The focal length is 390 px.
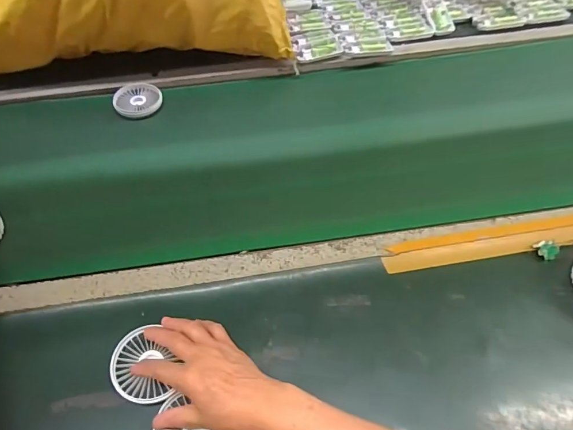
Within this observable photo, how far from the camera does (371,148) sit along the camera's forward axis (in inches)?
28.85

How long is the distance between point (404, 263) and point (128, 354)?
1.187ft

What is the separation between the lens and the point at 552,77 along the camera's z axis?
76.5 cm

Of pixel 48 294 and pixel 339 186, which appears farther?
pixel 339 186

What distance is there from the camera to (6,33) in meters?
0.597

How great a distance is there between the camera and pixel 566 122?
28.55 inches

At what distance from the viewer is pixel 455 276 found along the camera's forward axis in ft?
1.678

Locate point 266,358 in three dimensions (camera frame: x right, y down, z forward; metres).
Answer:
(-0.025, 0.164, 0.429)

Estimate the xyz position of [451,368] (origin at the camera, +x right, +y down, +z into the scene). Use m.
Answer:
(0.177, 0.170, 0.445)

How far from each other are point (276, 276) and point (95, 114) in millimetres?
438

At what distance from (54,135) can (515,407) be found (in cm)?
72.5

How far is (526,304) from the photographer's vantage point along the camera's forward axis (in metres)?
0.501

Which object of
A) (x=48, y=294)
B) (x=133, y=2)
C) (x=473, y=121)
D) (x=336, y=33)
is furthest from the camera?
(x=336, y=33)

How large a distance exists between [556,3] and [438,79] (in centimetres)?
38.2

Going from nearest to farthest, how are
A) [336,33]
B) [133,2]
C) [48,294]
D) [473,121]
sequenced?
1. [48,294]
2. [133,2]
3. [473,121]
4. [336,33]

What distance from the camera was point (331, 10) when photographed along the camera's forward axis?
89.4 centimetres

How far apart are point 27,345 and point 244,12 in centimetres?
63.6

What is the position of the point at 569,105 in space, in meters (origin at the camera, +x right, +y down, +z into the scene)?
(0.453, -0.173, 0.738)

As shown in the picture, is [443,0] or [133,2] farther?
[443,0]

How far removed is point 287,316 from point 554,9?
86.9 cm

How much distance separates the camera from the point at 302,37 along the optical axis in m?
0.815

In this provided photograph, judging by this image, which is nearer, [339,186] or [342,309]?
[342,309]

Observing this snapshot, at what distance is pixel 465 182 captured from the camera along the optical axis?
0.701 metres
